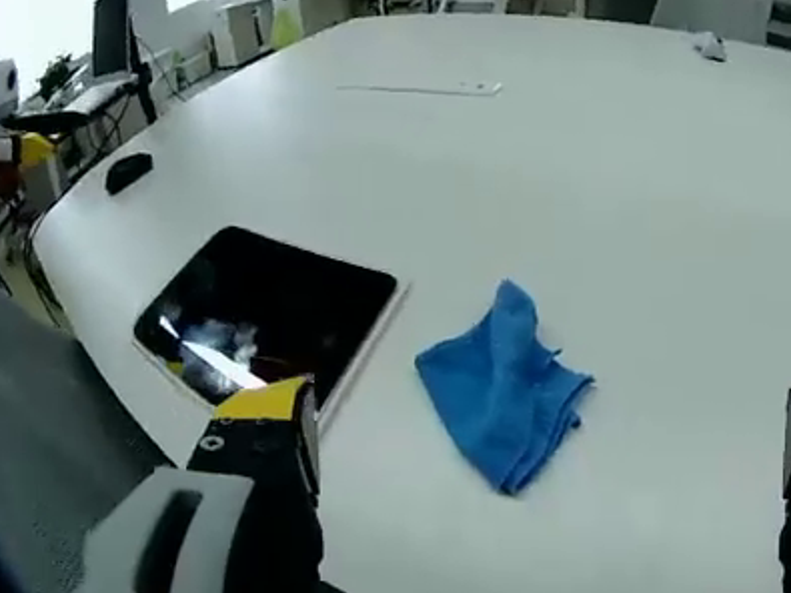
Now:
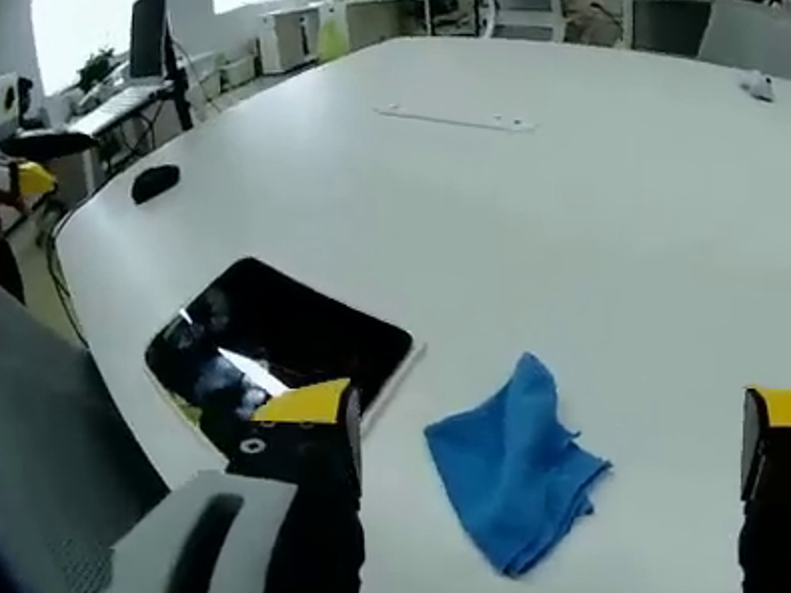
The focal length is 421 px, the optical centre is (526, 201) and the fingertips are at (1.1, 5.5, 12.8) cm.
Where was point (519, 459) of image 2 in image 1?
[508, 373]
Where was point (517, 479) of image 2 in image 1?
[507, 393]
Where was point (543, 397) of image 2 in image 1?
[524, 319]
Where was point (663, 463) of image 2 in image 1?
[642, 377]
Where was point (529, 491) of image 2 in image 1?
[518, 406]
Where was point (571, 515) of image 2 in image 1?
[561, 428]
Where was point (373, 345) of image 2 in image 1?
[358, 293]
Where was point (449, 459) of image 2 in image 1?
[439, 383]
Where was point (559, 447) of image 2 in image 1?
[541, 366]
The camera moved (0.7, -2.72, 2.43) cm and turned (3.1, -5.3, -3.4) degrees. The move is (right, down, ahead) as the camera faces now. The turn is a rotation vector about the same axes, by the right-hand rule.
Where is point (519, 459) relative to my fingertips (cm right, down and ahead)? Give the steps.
In image 1: (508, 373)
Lens distortion: too large to triangulate
Depth by eye ~ 18.9 cm
Right of the camera ~ -0.4 cm
Down from the camera ~ 13.4 cm
Offset = (right, down, depth) - fingertips = (-0.4, 13.4, 18.9) - (1.1, 5.5, 12.8) = (-1.5, 7.9, 6.1) cm
Would closing now pinch that exact spot? no
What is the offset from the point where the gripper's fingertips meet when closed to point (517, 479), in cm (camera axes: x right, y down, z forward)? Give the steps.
In image 1: (507, 393)
Lens distortion: too large to triangulate
Depth by eye ~ 18.1 cm
Right of the camera ~ -0.5 cm
Down from the camera ~ 14.2 cm
Offset = (right, down, depth) - fingertips = (-0.5, 14.2, 18.1) - (1.1, 5.5, 12.8) = (-1.6, 8.7, 5.3) cm
Would closing now pinch that exact spot? no
